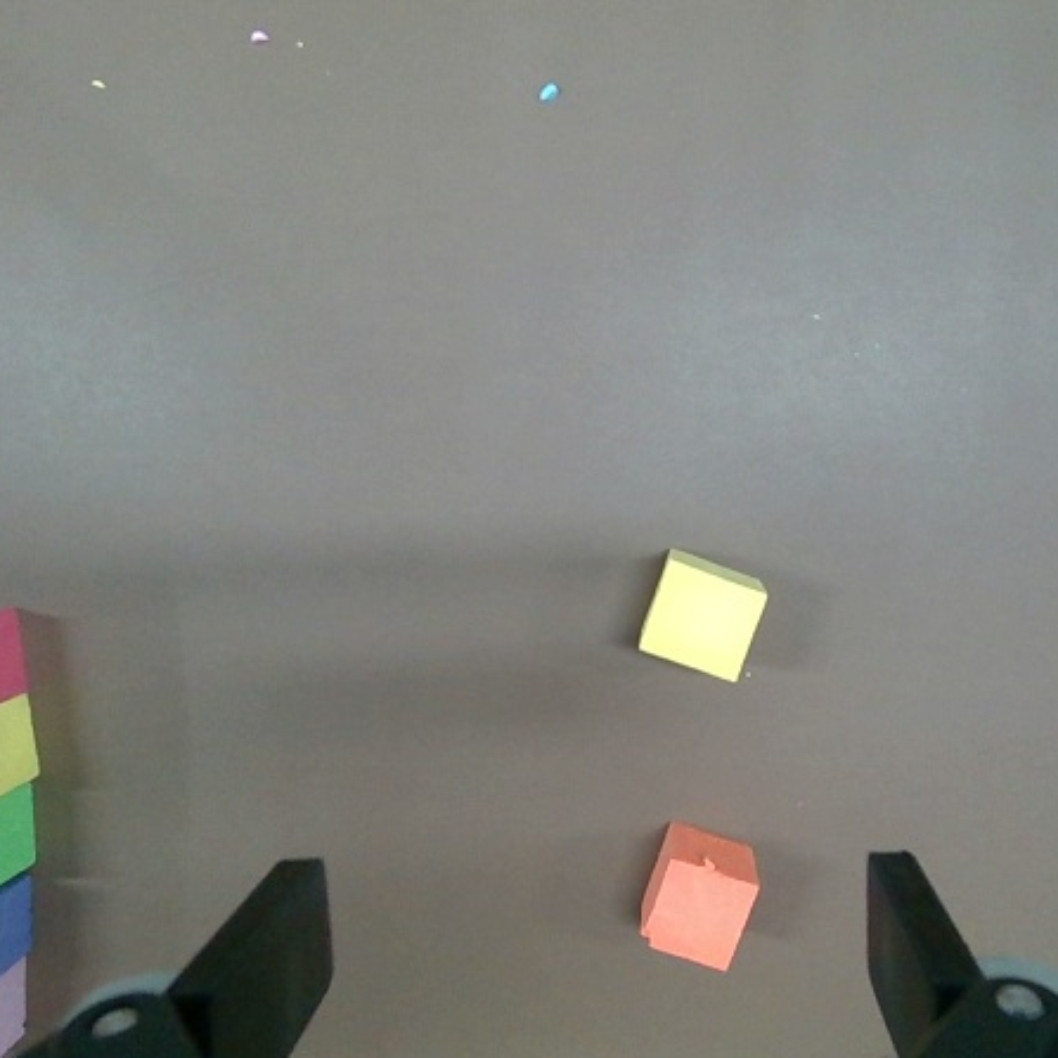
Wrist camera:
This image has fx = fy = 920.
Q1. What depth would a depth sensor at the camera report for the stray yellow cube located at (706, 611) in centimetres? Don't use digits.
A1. Fifty-five centimetres

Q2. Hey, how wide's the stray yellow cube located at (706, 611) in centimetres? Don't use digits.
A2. Six centimetres

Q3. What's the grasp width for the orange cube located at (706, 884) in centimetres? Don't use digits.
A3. Six centimetres

